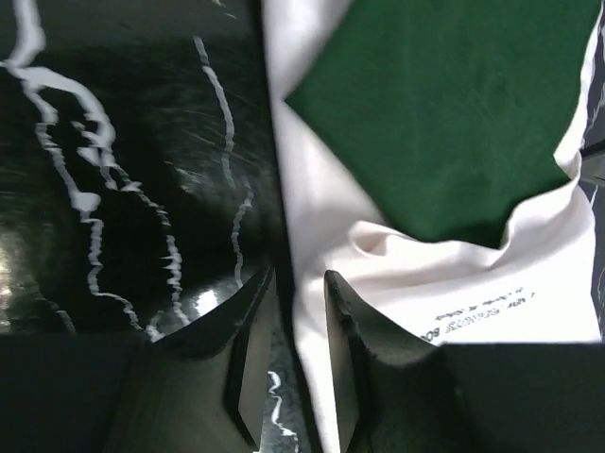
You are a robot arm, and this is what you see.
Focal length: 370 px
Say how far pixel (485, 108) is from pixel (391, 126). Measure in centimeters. 6.6 cm
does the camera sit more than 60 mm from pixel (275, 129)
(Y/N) Y
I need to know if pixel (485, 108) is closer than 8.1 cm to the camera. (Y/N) N
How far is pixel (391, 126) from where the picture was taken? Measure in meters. About 0.169 m.
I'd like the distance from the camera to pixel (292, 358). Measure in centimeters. It's about 18.5 cm away.
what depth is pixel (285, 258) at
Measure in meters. I'd estimate 0.168 m.
